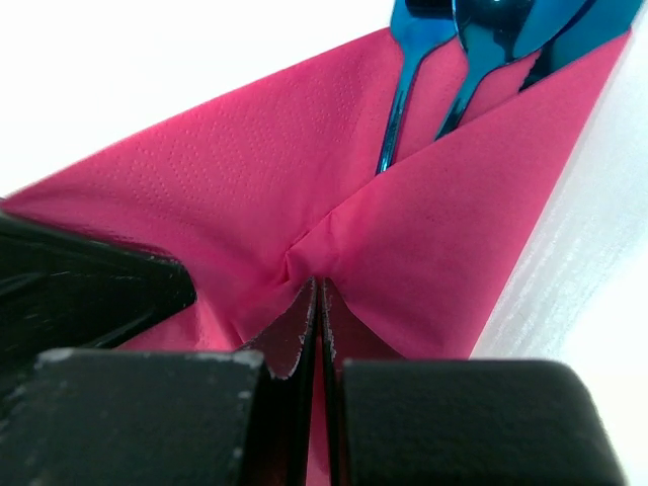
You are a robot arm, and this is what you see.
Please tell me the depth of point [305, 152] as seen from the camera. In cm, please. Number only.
13.9
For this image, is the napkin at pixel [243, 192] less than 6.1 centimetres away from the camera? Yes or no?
No
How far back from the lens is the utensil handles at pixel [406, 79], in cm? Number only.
13.0
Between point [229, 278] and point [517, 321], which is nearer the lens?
point [517, 321]
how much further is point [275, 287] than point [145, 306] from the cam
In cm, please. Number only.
4.9
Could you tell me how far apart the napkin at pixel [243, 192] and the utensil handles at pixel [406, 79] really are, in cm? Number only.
6.6
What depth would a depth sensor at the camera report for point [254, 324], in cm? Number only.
15.1
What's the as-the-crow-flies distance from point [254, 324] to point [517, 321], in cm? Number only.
9.2
